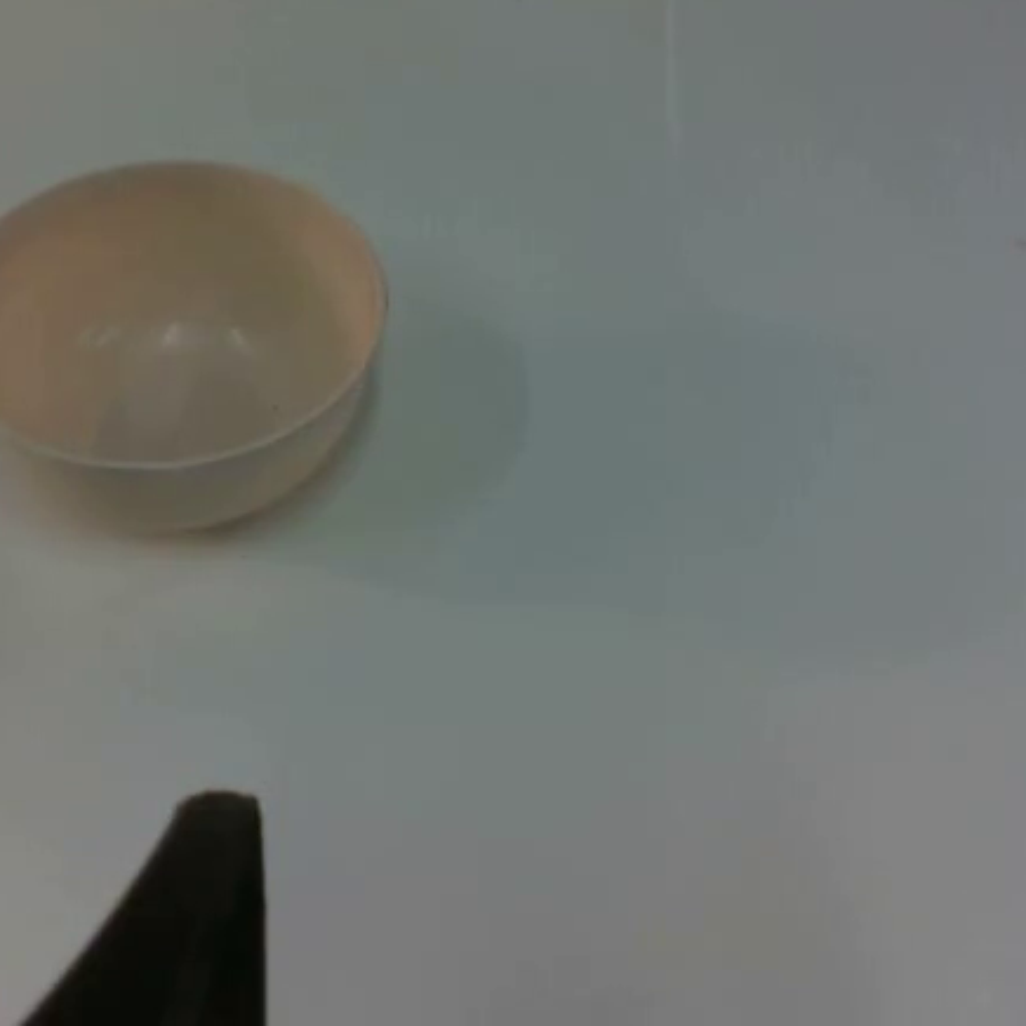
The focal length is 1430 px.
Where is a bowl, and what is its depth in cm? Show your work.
Location: (165, 337)
Edge pixels: (9, 212), (337, 442)
Apparent size = sqrt((337 - 9)^2 + (442 - 212)^2) = 401 px
True size: about 13.9 cm
Depth = focal length * true size / apparent size = 1430 * 13.9 / 401 = 49.6 cm
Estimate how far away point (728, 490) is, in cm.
50.2
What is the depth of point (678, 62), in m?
0.67
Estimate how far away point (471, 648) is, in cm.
46.1
